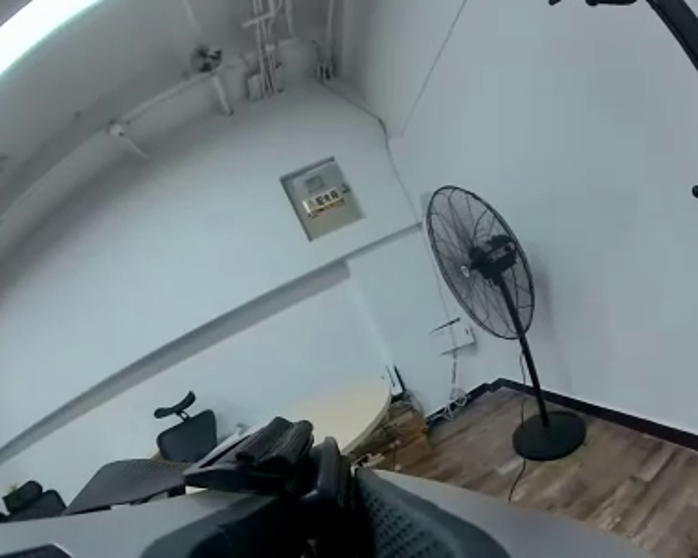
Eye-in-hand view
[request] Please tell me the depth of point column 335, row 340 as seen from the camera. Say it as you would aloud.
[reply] two hundred twenty-three centimetres
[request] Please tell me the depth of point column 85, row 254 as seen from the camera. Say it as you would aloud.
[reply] one hundred ninety-one centimetres
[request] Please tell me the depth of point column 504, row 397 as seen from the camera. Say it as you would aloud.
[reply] two hundred ten centimetres
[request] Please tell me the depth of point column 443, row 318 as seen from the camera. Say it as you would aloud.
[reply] two hundred thirty-six centimetres
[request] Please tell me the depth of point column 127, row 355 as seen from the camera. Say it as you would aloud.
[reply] one hundred eighty-five centimetres
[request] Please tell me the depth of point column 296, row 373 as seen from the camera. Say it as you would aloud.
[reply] two hundred thirteen centimetres
